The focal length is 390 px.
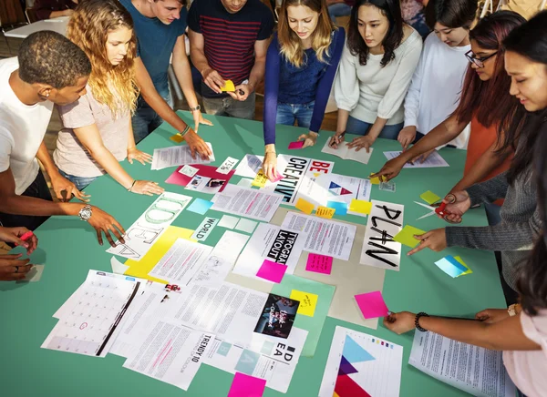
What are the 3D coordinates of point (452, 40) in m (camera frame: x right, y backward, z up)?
(0.82, -1.76, 0.72)

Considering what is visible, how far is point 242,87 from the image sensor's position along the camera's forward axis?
2062mm

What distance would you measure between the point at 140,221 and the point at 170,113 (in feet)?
2.31

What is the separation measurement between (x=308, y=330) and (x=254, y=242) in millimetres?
393

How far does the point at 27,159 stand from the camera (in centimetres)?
146

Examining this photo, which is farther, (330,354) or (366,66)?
(366,66)

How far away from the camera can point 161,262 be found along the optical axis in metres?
1.27

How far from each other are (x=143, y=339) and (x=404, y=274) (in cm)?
82

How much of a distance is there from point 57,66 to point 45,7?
3.92m

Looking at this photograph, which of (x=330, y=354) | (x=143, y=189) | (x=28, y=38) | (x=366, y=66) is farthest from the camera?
(x=366, y=66)

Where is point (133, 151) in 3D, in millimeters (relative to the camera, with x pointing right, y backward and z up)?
(-654, -1804, 219)

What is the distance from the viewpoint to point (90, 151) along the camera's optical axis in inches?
62.4

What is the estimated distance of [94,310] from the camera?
3.68 ft

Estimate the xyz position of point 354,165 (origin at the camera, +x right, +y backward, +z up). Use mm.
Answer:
(380, -1816, 157)

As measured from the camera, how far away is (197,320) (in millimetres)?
1105

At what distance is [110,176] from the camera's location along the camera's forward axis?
1.65 meters

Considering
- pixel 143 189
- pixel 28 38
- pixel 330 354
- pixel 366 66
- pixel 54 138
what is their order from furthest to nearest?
pixel 54 138, pixel 366 66, pixel 143 189, pixel 28 38, pixel 330 354

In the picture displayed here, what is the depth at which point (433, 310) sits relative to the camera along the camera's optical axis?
115 centimetres

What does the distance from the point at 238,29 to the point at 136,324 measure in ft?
5.30

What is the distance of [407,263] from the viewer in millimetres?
1306

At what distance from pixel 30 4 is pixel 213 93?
5119mm

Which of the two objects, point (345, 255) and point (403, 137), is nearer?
point (345, 255)

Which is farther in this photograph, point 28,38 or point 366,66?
point 366,66
